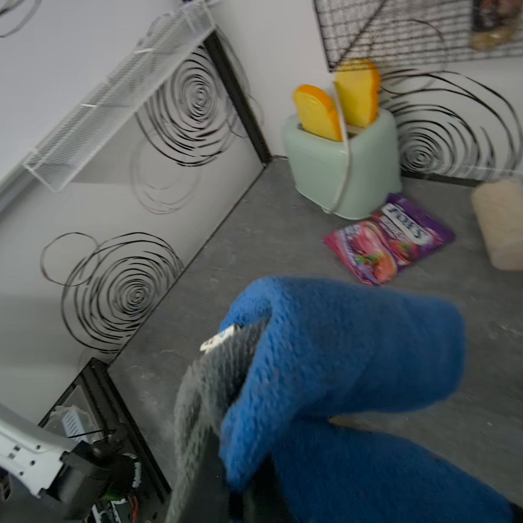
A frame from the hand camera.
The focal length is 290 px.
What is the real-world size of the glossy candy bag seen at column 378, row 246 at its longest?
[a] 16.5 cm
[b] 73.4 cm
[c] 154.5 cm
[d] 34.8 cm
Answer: [a] 16.5 cm
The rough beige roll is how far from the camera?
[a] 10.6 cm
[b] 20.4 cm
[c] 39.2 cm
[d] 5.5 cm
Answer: [c] 39.2 cm
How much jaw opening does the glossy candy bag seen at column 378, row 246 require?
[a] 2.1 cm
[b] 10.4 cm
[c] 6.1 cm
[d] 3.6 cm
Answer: [b] 10.4 cm
